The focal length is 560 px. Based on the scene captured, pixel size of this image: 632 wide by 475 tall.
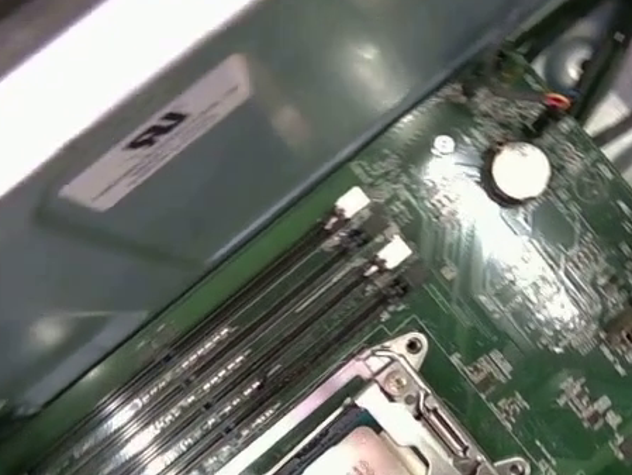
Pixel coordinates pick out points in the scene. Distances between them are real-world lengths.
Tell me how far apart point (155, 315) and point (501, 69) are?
0.148 m

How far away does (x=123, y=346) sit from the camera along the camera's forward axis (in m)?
0.187

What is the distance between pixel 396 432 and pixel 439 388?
0.88 inches

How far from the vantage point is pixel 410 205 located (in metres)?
0.195

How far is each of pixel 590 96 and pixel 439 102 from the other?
0.201 feet

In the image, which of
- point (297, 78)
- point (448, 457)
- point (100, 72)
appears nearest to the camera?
point (100, 72)

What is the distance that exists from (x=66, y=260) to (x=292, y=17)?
0.185 feet

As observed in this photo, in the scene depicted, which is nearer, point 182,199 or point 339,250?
point 182,199

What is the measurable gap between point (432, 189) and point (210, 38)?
0.137 metres

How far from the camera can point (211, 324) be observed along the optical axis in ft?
0.610

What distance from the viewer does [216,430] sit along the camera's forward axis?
18.3 centimetres

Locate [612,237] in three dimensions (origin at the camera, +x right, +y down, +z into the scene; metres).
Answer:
(0.106, 0.000, 0.195)

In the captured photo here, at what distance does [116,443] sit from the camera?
182 mm

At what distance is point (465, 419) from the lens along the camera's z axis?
0.186m

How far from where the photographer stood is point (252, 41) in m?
0.078

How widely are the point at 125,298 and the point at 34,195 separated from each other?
3.27 inches

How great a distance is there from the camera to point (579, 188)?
197 mm

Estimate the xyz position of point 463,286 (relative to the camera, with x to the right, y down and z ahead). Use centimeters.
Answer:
(5.1, 1.7, 19.2)

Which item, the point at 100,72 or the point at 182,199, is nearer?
the point at 100,72

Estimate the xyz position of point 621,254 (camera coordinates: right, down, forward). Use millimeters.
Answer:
(109, 6, 194)

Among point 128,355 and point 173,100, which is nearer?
point 173,100

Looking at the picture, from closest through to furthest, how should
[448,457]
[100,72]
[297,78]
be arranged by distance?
[100,72], [297,78], [448,457]

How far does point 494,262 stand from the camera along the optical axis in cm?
19.3
